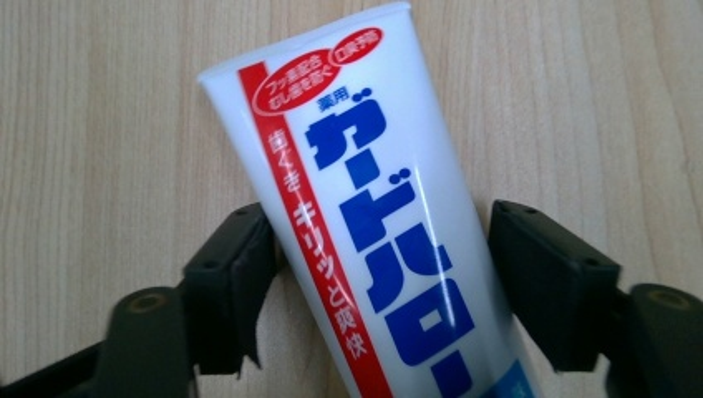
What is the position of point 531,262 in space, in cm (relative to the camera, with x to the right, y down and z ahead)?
(3.8, 1.3, 7.4)

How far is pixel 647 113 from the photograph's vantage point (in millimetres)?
108

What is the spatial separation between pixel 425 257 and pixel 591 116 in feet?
0.248

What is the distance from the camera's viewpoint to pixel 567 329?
6.6 cm

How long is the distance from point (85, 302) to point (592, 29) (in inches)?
6.87

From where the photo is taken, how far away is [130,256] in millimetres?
108

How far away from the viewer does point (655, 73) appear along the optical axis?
0.352 feet

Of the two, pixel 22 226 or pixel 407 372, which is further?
pixel 22 226

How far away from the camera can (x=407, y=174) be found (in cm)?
7.5

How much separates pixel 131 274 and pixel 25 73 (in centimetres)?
6.9

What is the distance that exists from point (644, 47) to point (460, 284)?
0.096 meters

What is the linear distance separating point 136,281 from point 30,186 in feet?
0.142

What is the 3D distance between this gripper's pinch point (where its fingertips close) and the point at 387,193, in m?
0.039

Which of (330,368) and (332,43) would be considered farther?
(330,368)

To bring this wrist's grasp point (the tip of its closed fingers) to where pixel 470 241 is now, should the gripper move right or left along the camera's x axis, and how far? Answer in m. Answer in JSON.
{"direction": "right", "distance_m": 0.017}

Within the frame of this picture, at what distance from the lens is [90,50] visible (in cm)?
10.8

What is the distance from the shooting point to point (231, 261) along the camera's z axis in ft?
0.216

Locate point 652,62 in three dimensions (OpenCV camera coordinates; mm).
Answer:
(91, -41, 107)

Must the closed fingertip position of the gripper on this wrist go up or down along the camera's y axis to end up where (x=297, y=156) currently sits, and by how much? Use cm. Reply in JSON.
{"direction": "up", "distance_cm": 1.7}

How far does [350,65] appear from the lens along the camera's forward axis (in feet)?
0.282

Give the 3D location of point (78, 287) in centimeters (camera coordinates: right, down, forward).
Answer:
(-8.3, 2.7, 10.9)

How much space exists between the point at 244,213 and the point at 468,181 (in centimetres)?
6.5

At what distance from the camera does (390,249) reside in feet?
0.245

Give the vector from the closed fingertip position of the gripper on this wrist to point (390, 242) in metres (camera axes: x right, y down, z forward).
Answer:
(-0.001, 0.001, -0.038)

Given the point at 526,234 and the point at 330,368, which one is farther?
the point at 330,368
